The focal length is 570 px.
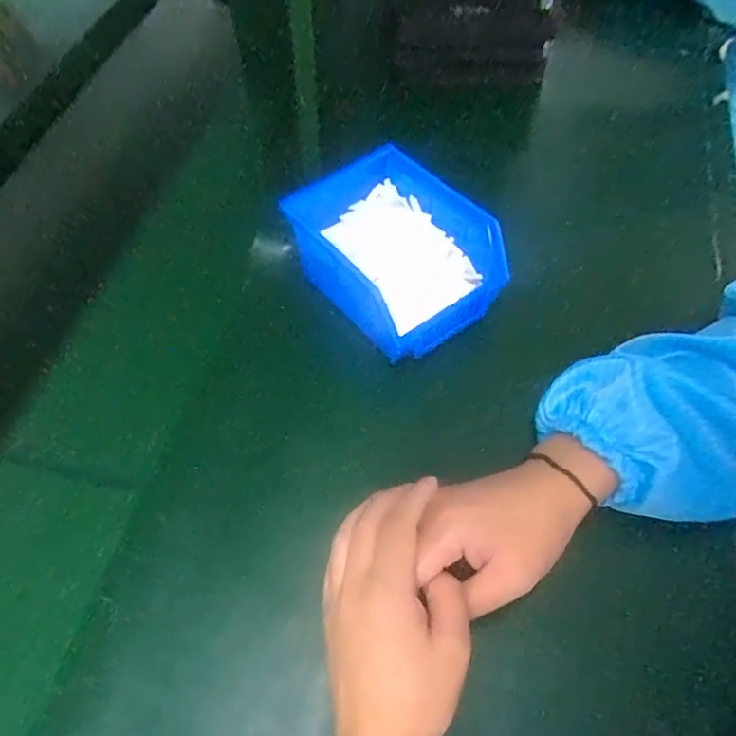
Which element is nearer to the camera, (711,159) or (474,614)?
(474,614)

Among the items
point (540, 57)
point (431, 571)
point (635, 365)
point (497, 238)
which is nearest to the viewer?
point (431, 571)

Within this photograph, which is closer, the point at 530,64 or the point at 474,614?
the point at 474,614

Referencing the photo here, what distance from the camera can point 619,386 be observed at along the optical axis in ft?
1.119

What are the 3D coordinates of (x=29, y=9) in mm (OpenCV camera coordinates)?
(-703, -731, 1212)

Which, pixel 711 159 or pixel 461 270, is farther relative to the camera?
pixel 711 159

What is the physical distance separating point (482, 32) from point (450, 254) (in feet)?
1.040

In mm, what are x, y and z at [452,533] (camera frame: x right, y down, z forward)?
(45, 90, 299)

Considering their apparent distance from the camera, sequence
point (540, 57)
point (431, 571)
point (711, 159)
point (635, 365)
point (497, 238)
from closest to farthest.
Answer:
point (431, 571) < point (635, 365) < point (497, 238) < point (711, 159) < point (540, 57)

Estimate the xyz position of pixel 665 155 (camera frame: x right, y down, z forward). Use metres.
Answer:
(0.276, -0.193, 0.593)

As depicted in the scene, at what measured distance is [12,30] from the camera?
1255 millimetres

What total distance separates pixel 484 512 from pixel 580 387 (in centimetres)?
11.3

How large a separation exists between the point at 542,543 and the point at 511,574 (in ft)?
0.078

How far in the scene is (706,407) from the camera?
0.345 m

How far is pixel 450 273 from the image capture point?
1.479 ft

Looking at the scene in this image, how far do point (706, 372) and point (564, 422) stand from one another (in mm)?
85

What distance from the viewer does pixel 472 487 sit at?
32.3 cm

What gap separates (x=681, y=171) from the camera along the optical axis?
0.597m

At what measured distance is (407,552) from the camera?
0.936 feet

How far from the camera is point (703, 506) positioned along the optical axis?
0.343 m

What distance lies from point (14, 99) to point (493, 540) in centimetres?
156.2

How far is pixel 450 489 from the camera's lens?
0.319 m

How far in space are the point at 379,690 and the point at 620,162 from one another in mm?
550
